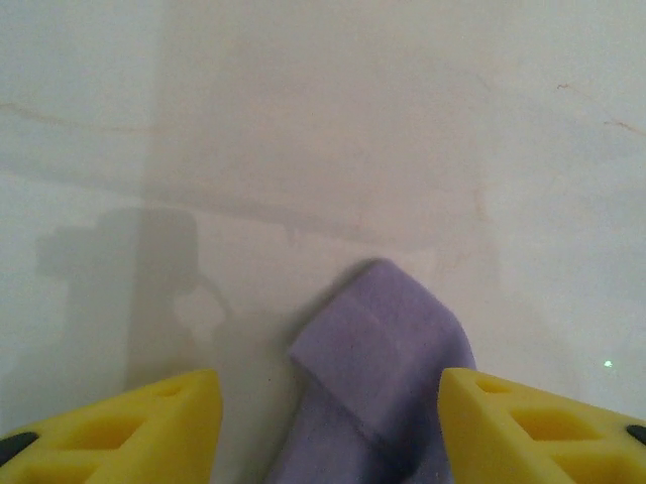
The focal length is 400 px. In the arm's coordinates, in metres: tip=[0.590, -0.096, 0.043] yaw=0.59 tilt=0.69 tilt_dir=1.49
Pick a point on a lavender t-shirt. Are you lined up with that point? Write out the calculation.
Lavender t-shirt: at (389, 348)
Spot straight below the gripper: (313, 379)
Offset right in the image ≈ 0.022 m
Offset up in the image ≈ 0.007 m
Image right, in the arm's axes = (cos(yaw), sin(yaw)) = (cos(0.59), sin(0.59)) = (0.831, 0.556)
Image up, in the arm's axes = (-sin(yaw), cos(yaw)) = (-0.556, 0.831)
Move = offset right * image right + offset up * image up = 0.022 * (0.831, 0.556) + 0.007 * (-0.556, 0.831) = (0.014, 0.018) m
New position = tip + move = (0.590, -0.096) + (0.014, 0.018) = (0.604, -0.078) m
Distance to move = sqrt(0.014^2 + 0.018^2) = 0.023 m
Lined up (within 0.02 m)? 0.023 >= 0.02, so no
